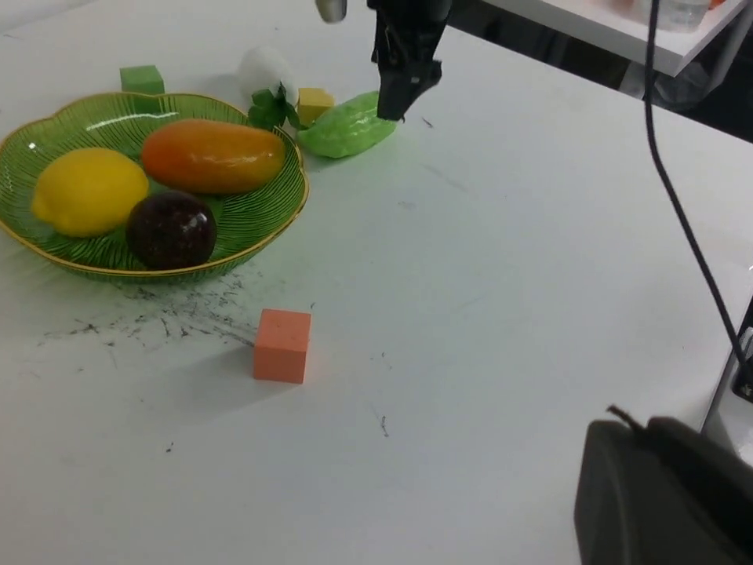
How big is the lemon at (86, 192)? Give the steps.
True span: about 7.3 cm
Opposite edges: (56, 230), (119, 152)
Span in the image = sqrt((119 - 56)^2 + (230 - 152)^2) = 100 px
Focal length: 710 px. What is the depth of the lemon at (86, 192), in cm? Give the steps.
Distance from the camera = focal length * true span / span in the image = 710 * 7.3 / 100 = 51.8 cm
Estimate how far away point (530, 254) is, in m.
0.600
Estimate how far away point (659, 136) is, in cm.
77.3
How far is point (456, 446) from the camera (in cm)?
45.6
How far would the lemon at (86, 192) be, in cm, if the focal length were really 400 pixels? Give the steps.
Distance from the camera = focal length * true span / span in the image = 400 * 7.3 / 100 = 29.2 cm
